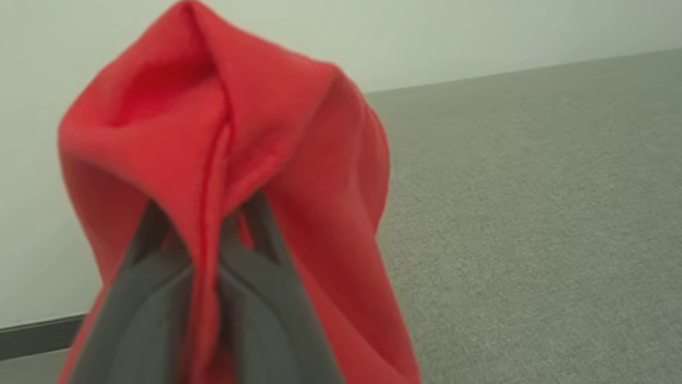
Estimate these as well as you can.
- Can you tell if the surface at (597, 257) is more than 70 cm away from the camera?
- no
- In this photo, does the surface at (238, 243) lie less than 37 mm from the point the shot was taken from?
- no
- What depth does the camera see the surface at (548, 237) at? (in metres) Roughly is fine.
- 0.40 m
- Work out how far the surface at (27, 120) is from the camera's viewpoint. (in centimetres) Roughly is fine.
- 61 cm
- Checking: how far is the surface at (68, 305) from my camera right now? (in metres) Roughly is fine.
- 0.74 m
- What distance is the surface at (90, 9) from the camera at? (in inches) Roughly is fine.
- 22 in
